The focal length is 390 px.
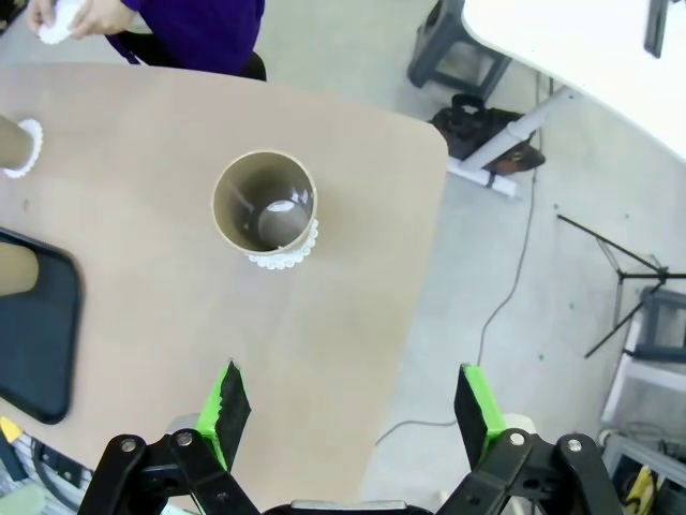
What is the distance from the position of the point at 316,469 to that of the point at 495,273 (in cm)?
110.5

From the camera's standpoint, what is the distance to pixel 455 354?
134.3cm

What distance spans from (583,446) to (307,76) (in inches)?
59.06

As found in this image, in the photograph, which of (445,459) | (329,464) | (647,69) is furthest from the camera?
(445,459)

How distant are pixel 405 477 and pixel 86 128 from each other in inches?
57.79

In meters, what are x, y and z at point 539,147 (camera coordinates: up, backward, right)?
(0.492, -1.378, 0.790)

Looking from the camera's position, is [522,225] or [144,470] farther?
[522,225]

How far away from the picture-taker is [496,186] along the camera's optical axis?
1.336 metres

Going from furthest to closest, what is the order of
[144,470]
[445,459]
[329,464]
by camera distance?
[445,459], [329,464], [144,470]

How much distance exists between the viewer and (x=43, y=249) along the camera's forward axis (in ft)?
1.400

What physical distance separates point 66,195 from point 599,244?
1750 mm

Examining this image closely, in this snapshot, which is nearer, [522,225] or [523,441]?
[523,441]

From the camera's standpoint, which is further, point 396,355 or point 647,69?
point 647,69

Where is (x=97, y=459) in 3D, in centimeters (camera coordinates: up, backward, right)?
(-28.2, -44.0, -36.7)

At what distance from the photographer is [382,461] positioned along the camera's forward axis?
4.334 feet

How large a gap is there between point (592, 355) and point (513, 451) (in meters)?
1.668

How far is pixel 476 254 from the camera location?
4.439 feet

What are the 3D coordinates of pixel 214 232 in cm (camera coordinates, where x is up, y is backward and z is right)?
(4.5, -45.4, -15.9)

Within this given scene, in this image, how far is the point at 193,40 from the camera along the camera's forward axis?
1.906ft

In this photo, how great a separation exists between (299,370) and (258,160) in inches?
10.22

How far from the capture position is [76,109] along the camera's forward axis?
443 millimetres

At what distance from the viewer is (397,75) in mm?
1364

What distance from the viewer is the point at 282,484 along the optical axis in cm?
45.6
